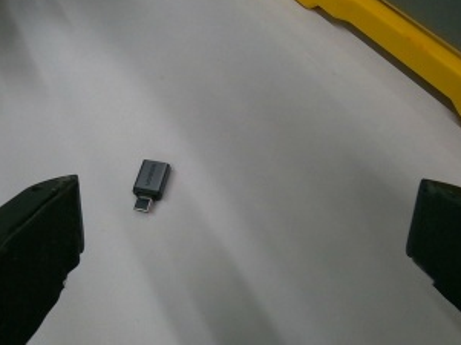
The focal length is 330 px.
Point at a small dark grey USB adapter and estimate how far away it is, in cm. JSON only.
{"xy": [149, 187], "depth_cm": 16.5}
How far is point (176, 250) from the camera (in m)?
0.156
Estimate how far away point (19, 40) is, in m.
0.240
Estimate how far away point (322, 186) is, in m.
0.166
